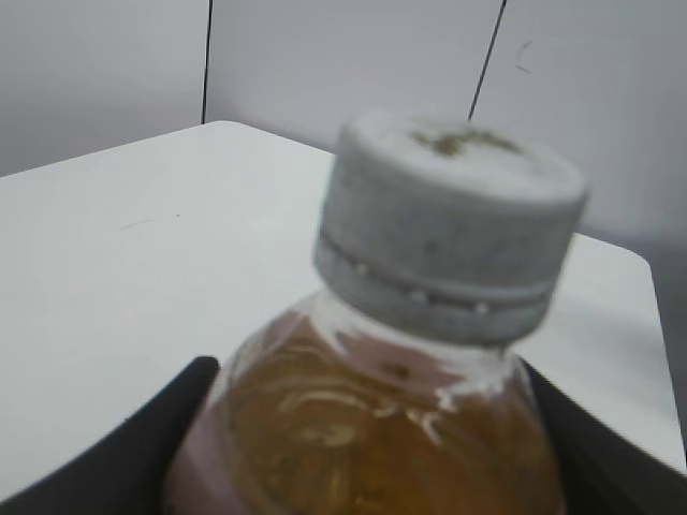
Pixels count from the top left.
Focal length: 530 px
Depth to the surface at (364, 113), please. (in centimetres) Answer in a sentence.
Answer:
The camera is separated from the surface at (364, 113) by 67.3 cm.
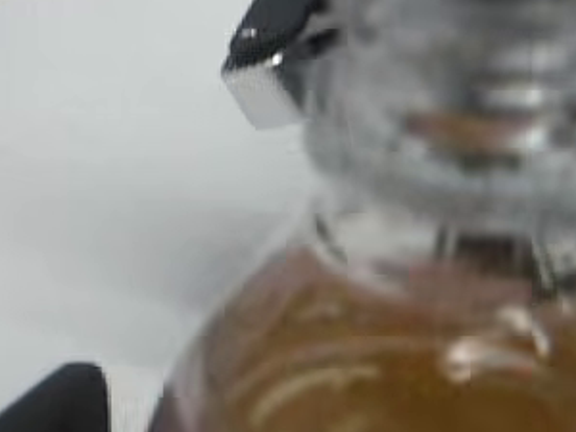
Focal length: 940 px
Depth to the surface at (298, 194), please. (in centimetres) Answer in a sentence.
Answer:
The camera is separated from the surface at (298, 194) by 45.5 cm.
